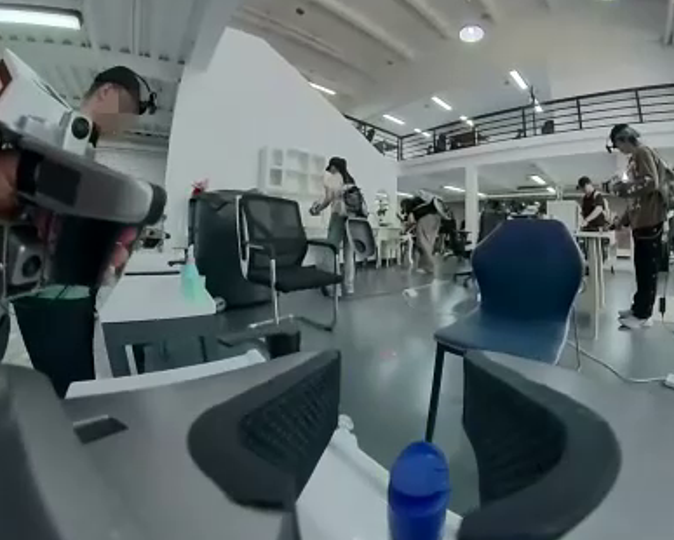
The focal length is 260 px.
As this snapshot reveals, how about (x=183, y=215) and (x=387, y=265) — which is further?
(x=387, y=265)

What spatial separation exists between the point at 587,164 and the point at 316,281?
588.9cm

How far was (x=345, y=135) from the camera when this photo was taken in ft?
15.070

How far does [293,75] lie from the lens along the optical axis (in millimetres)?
3656

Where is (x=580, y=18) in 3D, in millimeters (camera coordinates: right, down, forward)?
(4382, -4731, 2110)

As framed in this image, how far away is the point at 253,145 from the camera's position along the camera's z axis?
3.372m

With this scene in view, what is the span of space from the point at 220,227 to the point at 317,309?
3.842 feet

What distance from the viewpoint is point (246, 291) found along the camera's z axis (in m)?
2.590

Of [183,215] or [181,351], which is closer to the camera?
[181,351]

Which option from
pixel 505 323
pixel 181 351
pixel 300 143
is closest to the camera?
pixel 505 323

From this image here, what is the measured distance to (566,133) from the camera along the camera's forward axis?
320.4 centimetres

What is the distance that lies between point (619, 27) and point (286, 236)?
6596 millimetres

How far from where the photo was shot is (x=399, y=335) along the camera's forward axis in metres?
1.891

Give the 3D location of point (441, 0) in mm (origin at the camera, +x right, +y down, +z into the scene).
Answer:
(1776, -5361, 3276)

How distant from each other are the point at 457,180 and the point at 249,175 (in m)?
4.597

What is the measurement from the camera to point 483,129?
15.812 feet

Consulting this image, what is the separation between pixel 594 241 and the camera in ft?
4.019
